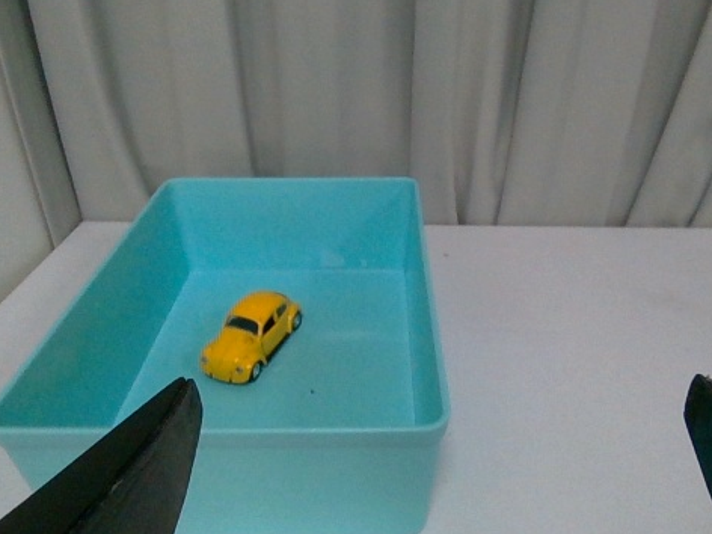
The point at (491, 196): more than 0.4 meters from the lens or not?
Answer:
Yes.
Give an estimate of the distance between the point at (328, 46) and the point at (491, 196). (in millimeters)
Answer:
~232 millimeters.
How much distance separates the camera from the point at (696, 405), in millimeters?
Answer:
~97 millimeters.
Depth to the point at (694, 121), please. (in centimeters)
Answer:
~59 centimeters.
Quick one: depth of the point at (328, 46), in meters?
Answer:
~0.57 meters.
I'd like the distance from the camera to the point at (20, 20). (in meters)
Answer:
~0.58 meters.
